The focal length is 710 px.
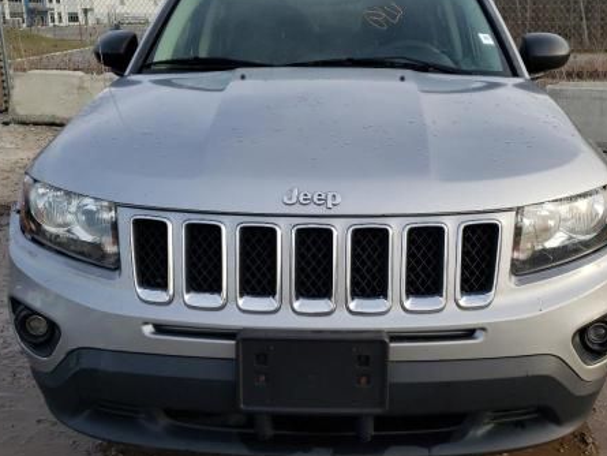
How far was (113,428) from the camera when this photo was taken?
6.68 ft

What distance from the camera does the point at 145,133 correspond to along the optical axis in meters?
2.21

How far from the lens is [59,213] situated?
2083 millimetres

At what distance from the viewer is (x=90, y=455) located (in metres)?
2.64

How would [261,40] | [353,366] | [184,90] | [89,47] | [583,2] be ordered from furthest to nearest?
[89,47] → [583,2] → [261,40] → [184,90] → [353,366]

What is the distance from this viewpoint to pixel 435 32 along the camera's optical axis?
10.5 feet

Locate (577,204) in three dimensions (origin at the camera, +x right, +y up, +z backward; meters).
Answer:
(0.78, 0.07, -2.00)

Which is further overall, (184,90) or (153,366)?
(184,90)

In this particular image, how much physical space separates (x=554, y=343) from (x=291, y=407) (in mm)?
722

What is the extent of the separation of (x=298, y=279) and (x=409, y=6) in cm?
192

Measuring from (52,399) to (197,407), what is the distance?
49cm

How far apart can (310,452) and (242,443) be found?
0.61 ft

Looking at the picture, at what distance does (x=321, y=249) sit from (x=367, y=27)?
5.42 ft

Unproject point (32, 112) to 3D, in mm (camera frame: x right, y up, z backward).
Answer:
(-3519, 1499, -9317)

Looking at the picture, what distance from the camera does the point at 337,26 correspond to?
319cm

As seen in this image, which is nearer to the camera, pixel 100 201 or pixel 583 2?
pixel 100 201

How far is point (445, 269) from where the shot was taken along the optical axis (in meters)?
1.84

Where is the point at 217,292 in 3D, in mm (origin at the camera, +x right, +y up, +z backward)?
(-226, -171, -1897)

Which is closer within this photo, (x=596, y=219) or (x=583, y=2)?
(x=596, y=219)

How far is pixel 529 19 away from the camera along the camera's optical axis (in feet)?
32.3

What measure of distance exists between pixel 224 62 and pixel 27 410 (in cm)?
163

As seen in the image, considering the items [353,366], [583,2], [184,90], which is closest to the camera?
[353,366]

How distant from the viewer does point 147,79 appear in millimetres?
2894
